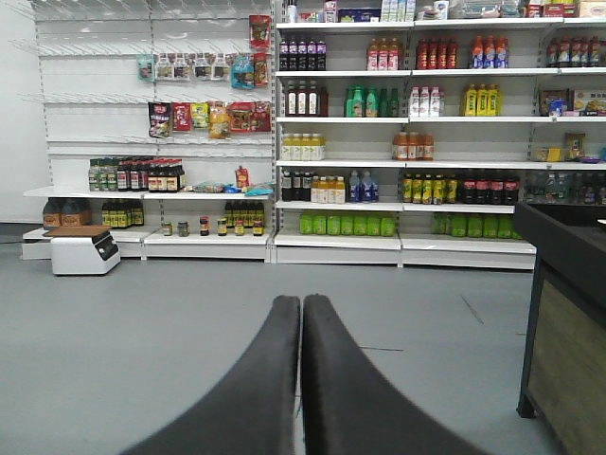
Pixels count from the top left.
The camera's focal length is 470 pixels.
Depth-wise, of the point at (118,174) and the point at (504,402), the nearer is the point at (504,402).
The point at (56,159) lies at roughly 11.9 feet from the camera.
The point at (272,35) lies at roughly 10.8 feet from the camera.
In this image, the depth of the point at (294,252) is roughly 10.6 feet.
The estimated depth of the point at (442,248) from the camera is 10.2 feet.
